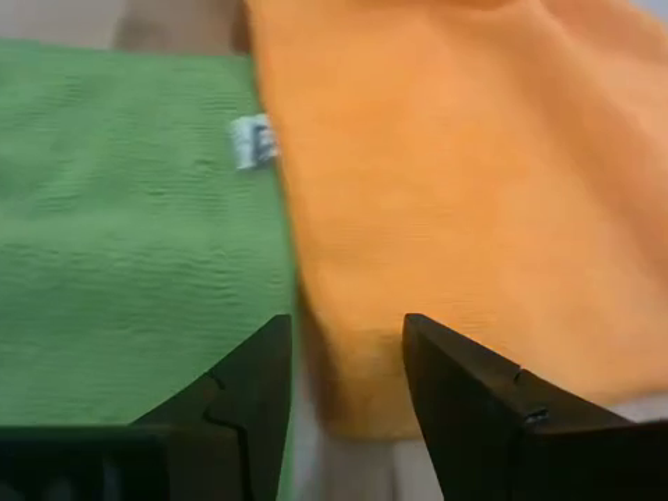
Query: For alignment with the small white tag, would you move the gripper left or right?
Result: left
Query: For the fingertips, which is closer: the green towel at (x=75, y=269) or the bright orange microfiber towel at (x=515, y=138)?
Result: the green towel
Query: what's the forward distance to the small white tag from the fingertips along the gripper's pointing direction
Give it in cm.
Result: roughly 6.3 cm
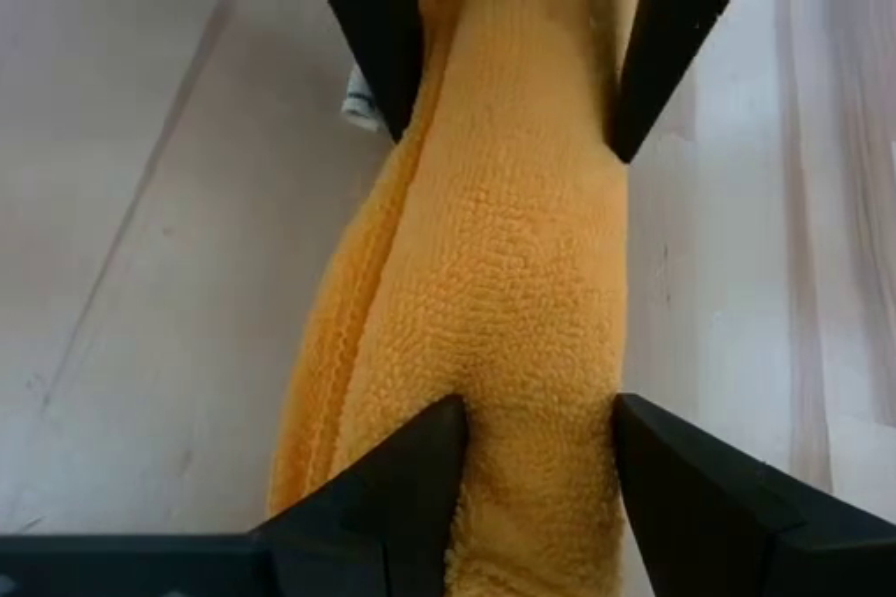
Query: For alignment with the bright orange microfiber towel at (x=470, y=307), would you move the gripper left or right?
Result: left
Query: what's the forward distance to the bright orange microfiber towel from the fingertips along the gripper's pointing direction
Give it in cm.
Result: roughly 0.7 cm
